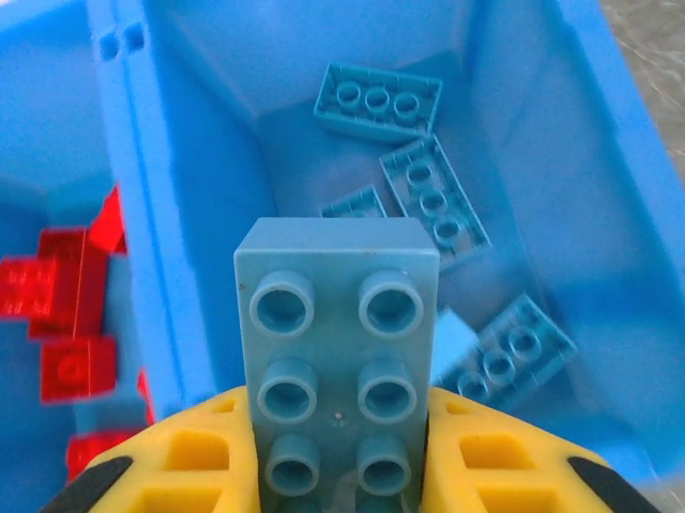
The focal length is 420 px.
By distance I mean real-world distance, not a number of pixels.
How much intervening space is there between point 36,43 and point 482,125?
211mm

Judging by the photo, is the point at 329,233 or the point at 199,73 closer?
the point at 329,233

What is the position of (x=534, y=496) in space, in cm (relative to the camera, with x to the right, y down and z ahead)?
(2.6, 3.3, 5.7)

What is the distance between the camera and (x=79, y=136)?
0.230m

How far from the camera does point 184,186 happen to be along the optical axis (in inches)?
5.51

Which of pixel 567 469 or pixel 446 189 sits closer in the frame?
pixel 567 469

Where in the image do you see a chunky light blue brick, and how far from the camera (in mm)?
[337,322], 67 mm

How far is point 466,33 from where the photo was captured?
0.214 meters

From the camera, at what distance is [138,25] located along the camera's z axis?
0.150m

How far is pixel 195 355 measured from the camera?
0.125 meters

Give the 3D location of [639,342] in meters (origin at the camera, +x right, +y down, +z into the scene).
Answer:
(0.095, 0.029, 0.134)

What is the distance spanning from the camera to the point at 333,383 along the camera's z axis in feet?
0.231

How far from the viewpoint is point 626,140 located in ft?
0.374

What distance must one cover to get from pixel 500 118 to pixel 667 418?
0.141 metres

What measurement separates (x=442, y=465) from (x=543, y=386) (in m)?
0.167

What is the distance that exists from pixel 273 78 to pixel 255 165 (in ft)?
0.157

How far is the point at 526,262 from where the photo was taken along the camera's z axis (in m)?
0.216
